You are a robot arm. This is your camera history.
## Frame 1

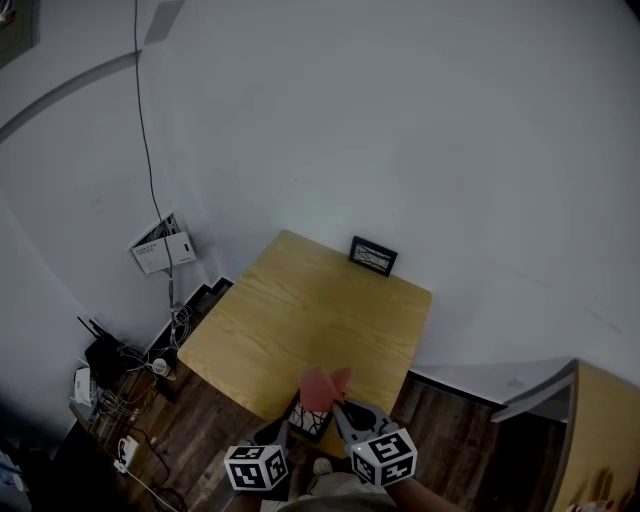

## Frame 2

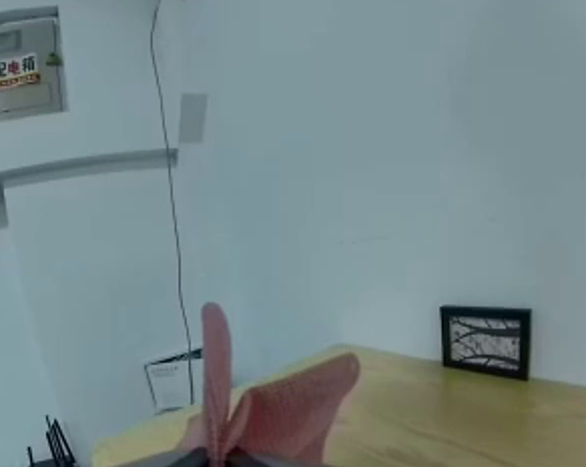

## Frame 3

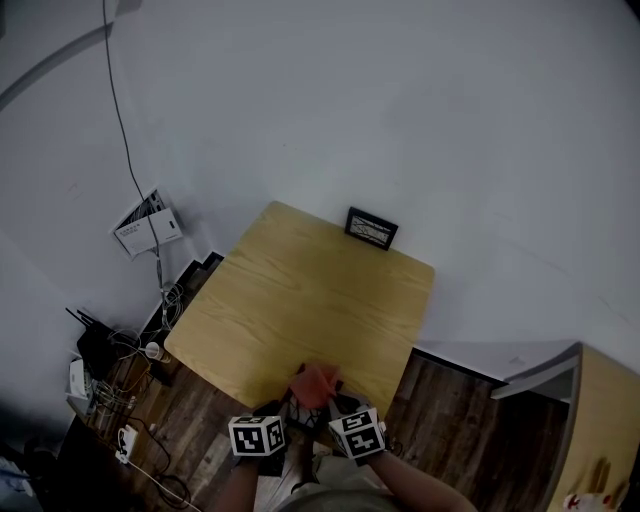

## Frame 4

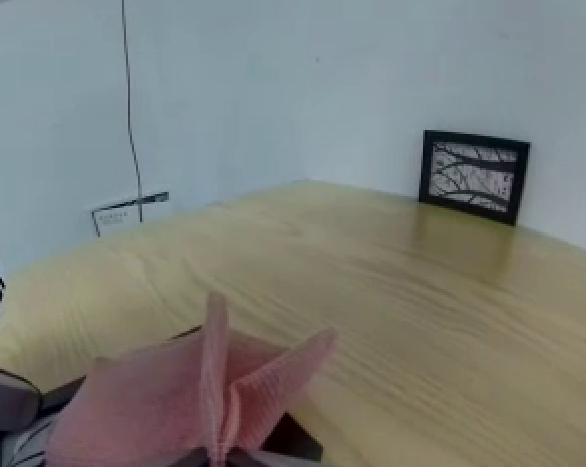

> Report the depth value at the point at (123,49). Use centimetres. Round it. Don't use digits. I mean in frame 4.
eighty-four centimetres
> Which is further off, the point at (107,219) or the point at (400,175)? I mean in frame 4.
the point at (107,219)
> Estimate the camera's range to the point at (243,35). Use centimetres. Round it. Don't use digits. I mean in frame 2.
eighty-four centimetres
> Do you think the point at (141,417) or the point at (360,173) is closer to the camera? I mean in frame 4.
the point at (141,417)
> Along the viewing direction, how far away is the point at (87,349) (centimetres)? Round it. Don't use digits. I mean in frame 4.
seventeen centimetres
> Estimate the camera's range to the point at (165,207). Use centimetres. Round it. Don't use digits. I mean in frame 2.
one hundred nine centimetres
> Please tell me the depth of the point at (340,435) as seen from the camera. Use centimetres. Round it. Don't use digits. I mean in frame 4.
twelve centimetres
